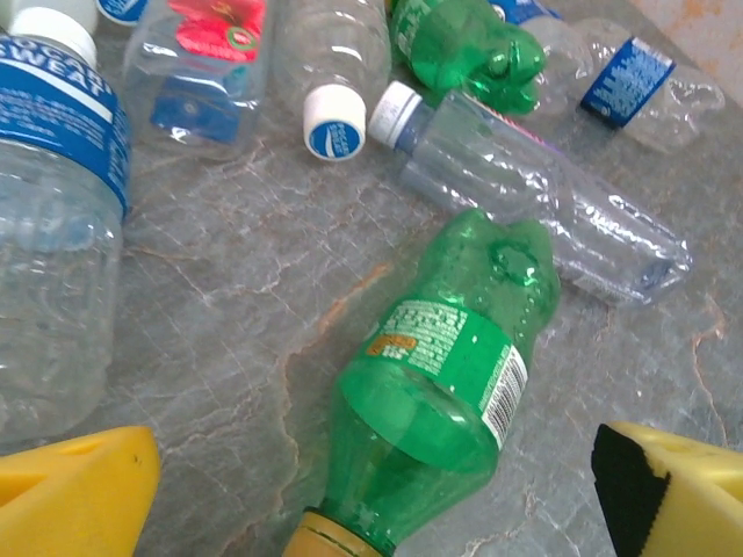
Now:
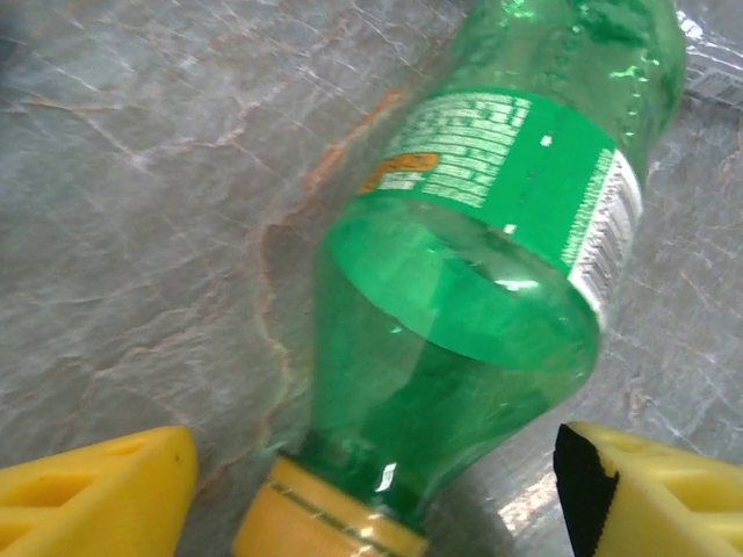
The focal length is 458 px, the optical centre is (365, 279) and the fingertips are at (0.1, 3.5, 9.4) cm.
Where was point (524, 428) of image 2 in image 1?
[454, 514]
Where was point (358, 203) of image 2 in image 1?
[367, 360]
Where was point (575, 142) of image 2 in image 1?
[489, 340]
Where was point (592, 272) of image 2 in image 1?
[494, 415]
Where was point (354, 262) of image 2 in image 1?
[359, 398]
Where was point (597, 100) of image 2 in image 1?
[503, 315]
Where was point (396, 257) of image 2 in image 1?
[385, 397]
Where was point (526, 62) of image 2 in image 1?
[467, 287]
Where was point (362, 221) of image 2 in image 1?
[368, 372]
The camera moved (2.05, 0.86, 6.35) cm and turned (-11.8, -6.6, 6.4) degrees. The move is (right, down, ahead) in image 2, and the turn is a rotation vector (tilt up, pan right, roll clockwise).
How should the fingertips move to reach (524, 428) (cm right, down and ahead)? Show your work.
Same point in image 1: (454, 514)
Lens distortion: small
Corrected for the turn = (454, 514) rotated by (11.8, 6.6, -6.4) degrees = (521, 397)
Disparity in y = 397 − 428 = -31 px
Pixels from centre = 397 − 279 = 118 px
Depth = (focal length × move down − pixels from centre × move ahead) ÷ disparity = (458 × 0.86 − 118 × 6.35) ÷ (-31) = (393.88 − 749.3) ÷ (-31) = -355.42 ÷ (-31) = 11.5 cm
Right of the camera = (x − centre x) × depth ÷ focal length = (524 − 365) × 11.5 ÷ 458 = 4.0 cm
Down from the camera = (y − centre y) × depth ÷ focal length = (428 − 279) × 11.5 ÷ 458 = 3.7 cm
Offset = (right, down, depth) − fingertips = (4.0, 3.7, 11.5) − (0.1, 3.5, 9.4) = (3.9, 0.2, 2.1) cm
Is that point where the fingertips would close? no
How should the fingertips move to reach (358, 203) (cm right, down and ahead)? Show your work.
Same point in image 1: (367, 360)
Lens distortion: small
Corrected for the turn = (367, 360) rotated by (11.8, 6.6, -6.4) degrees = (423, 262)
Disparity in x = 423 − 358 = 65 px
Pixels from centre = 423 − 365 = 58 px
Depth = (focal length × move right − pixels from centre × move ahead) ÷ disparity = (458 × 2.05 − 58 × 6.35) ÷ 65 = (938.9 − 368.3) ÷ 65 = 570.6 ÷ 65 = 8.8 cm
Right of the camera = (x − centre x) × depth ÷ focal length = (358 − 365) × 8.8 ÷ 458 = -0.1 cm
Down from the camera = (y − centre y) × depth ÷ focal length = (203 − 279) × 8.8 ÷ 458 = -1.5 cm
Offset = (right, down, depth) − fingertips = (-0.1, -1.5, 8.8) − (0.1, 3.5, 9.4) = (-0.2, -5.0, -0.6) cm
Is that point where the fingertips would close? no
